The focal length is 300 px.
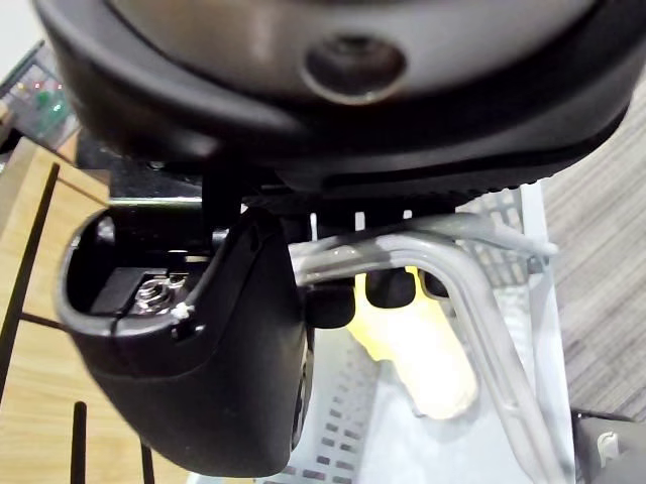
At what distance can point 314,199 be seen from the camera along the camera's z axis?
0.280 ft

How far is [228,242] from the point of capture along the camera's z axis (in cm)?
5.8

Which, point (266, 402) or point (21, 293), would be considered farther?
point (21, 293)

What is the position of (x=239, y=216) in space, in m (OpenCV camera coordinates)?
(-0.020, -0.007, 0.067)

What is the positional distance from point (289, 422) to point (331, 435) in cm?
23.7

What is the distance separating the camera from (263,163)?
0.056m

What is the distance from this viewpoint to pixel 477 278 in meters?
0.092

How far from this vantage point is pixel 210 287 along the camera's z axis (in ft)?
0.170

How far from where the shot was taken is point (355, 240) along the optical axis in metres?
0.093

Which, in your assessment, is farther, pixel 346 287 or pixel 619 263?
pixel 619 263

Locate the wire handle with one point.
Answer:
(445, 262)

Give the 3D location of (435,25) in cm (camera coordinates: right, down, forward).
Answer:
(1.4, -2.9, 4.0)

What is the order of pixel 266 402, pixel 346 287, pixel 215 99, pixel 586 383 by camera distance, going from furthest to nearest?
1. pixel 586 383
2. pixel 346 287
3. pixel 266 402
4. pixel 215 99

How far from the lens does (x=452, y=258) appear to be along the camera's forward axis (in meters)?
0.090

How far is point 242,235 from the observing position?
0.061 meters

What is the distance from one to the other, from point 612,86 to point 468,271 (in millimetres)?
54

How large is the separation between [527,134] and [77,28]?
7.2cm

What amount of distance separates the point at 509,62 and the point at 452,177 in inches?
0.95
